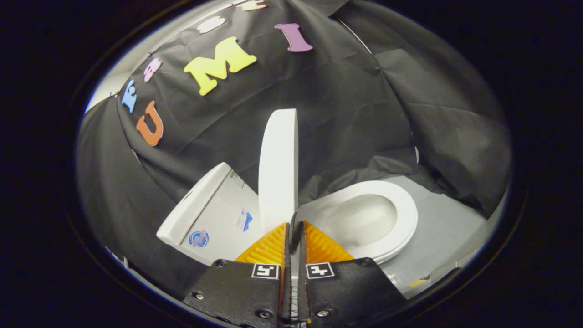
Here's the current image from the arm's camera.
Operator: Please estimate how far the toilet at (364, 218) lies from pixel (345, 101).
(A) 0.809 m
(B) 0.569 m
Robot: (A)
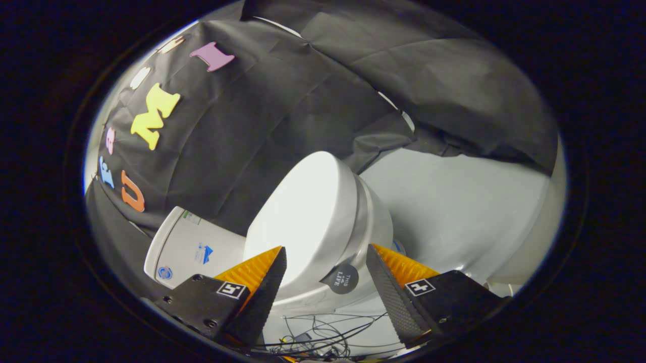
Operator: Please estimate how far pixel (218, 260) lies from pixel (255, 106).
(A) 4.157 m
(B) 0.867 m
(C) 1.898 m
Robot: (B)
